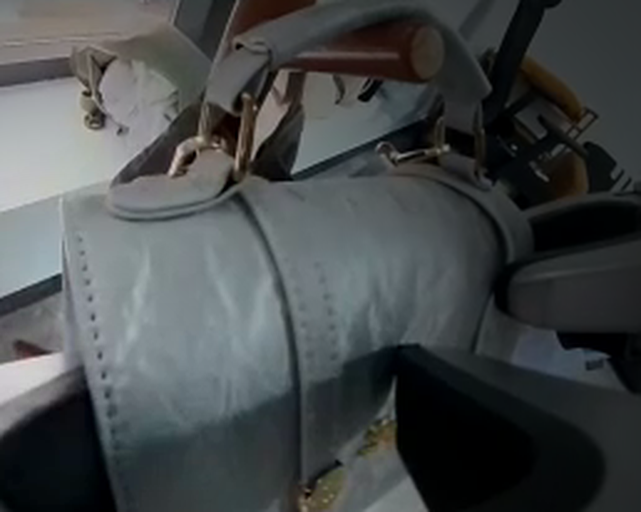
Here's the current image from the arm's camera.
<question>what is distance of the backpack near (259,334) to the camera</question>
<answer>98 millimeters.</answer>
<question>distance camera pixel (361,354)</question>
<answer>115 millimeters.</answer>
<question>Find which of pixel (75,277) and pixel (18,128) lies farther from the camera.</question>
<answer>Pixel (18,128).</answer>
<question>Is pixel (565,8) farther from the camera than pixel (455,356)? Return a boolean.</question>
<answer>True</answer>
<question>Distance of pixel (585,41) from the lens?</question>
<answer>1676 millimeters.</answer>
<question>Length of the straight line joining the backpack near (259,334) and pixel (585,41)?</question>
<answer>2471 millimeters.</answer>
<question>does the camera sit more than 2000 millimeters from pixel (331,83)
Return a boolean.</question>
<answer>False</answer>
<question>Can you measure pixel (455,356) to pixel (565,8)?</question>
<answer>2429 millimeters.</answer>
